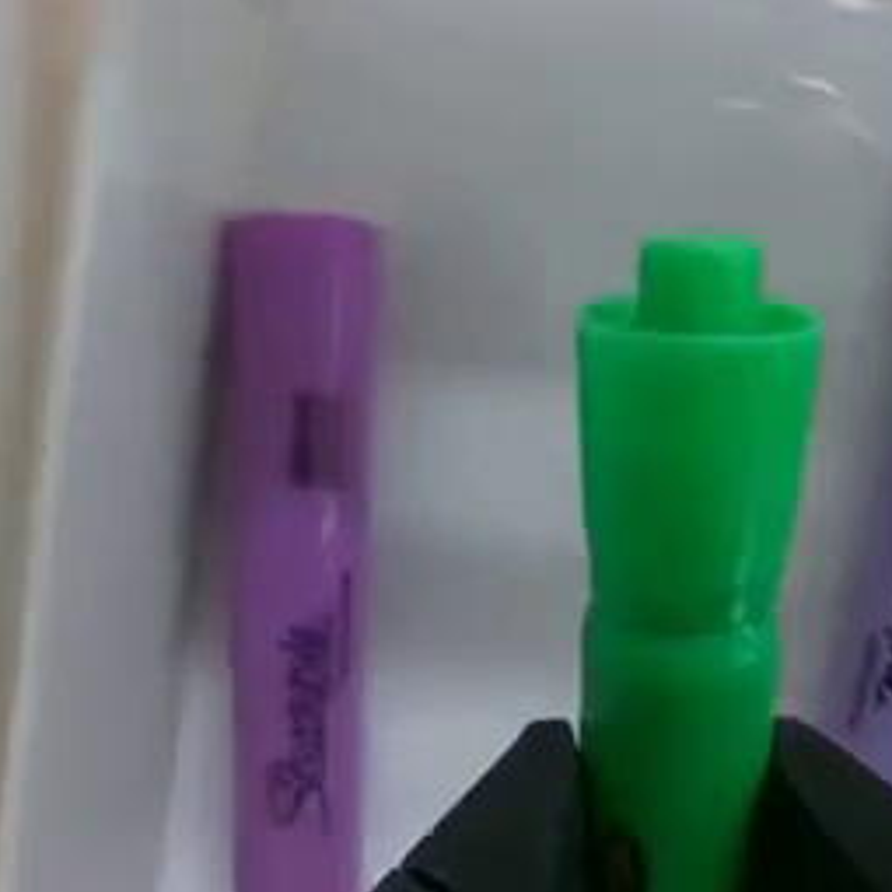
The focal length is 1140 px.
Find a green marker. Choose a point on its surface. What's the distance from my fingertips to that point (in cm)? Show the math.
Where the fingertips would meet: at (680, 764), depth ~ 10.9 cm
Green marker: at (697, 355), depth ~ 8.4 cm
Forward = object depth - fingertip depth = 8.4 - 10.9 = -2.5 cm
Right of the fingertips ~ -0.1 cm
Down from the fingertips ~ -3.4 cm
Distance = sqrt(forward**2 + right**2 + down**2) = sqrt((-2.5)**2 + (-0.1)**2 + (-3.4)**2) = 4.2 cm
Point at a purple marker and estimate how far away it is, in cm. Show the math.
Position in the image: (302, 260)
Edges: (232, 603), (365, 603)
Size in the image = 365 - 232 = 133 px
Real size ~ 1.6 cm
Depth = focal length * real size / size in the image = 1140 * 1.6 / 133 = 13.7 cm
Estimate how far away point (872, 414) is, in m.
0.158
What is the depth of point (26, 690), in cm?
14.2
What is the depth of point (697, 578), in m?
0.090
